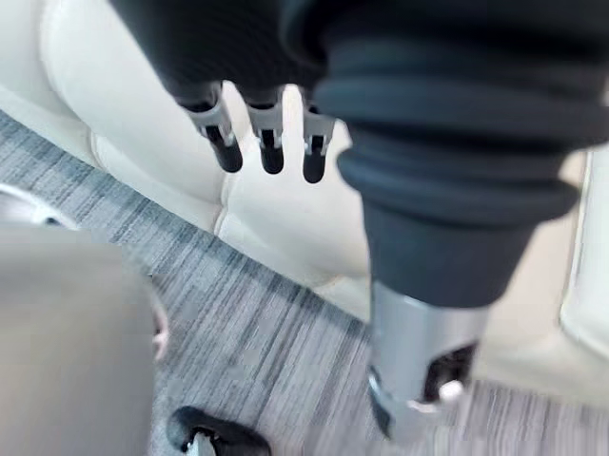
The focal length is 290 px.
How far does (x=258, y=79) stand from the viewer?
2.42 inches

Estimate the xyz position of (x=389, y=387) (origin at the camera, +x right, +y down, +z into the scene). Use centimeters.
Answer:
(2.4, 4.6, 8.8)

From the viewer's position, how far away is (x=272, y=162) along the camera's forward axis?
177 millimetres

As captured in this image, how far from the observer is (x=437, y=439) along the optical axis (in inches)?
25.87

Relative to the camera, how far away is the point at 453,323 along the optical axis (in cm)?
7.1

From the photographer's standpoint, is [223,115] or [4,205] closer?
[223,115]

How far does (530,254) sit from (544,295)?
4.7 centimetres

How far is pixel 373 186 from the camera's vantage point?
62mm

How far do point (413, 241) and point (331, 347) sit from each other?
615 millimetres

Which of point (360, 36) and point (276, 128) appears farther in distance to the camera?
point (276, 128)

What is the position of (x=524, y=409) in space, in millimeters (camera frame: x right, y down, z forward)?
(567, 460, 756)

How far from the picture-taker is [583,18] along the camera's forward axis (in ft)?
0.138

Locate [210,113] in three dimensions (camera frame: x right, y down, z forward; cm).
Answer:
(-4.2, -5.2, 12.0)

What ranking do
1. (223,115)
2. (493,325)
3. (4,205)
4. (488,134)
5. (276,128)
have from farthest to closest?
(4,205) > (493,325) > (276,128) > (223,115) > (488,134)

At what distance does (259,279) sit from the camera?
0.614 metres

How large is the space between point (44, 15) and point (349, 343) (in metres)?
0.671

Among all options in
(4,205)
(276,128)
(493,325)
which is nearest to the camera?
(276,128)

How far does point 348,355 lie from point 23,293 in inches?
22.75

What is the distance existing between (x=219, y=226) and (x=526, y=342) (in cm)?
44.7

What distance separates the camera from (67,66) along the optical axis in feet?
0.871

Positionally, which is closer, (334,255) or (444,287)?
(444,287)

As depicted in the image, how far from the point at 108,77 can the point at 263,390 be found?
21.75 inches

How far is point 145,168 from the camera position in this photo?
0.402 m
